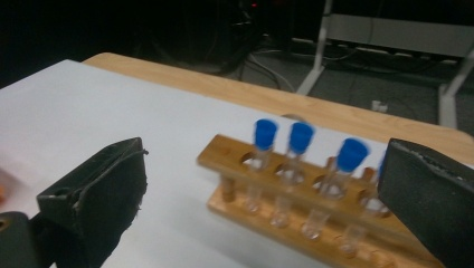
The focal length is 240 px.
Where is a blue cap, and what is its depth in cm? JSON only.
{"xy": [354, 151], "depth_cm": 14.8}
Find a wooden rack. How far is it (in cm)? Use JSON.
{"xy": [390, 248], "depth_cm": 20.9}
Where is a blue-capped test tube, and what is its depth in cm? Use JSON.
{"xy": [265, 125], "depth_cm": 17.1}
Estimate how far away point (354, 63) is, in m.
1.798
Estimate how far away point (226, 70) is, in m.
1.803
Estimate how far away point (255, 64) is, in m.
1.888
